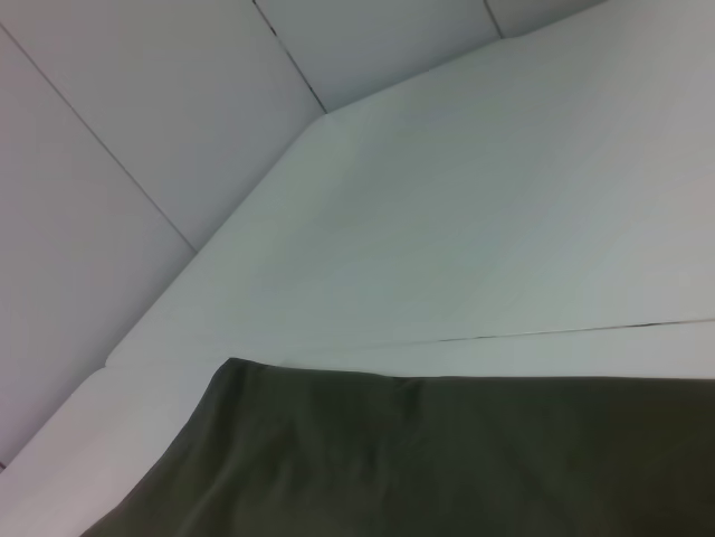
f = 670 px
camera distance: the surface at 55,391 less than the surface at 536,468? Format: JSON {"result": false}
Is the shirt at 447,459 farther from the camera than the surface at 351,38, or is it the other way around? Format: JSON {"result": "surface at 351,38"}
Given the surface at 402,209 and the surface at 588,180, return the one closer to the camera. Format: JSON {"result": "surface at 588,180"}
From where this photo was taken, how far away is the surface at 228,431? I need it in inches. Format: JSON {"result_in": 22.2}
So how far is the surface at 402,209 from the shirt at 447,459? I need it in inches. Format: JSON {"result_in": 14.3}
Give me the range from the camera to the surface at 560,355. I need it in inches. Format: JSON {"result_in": 16.6}
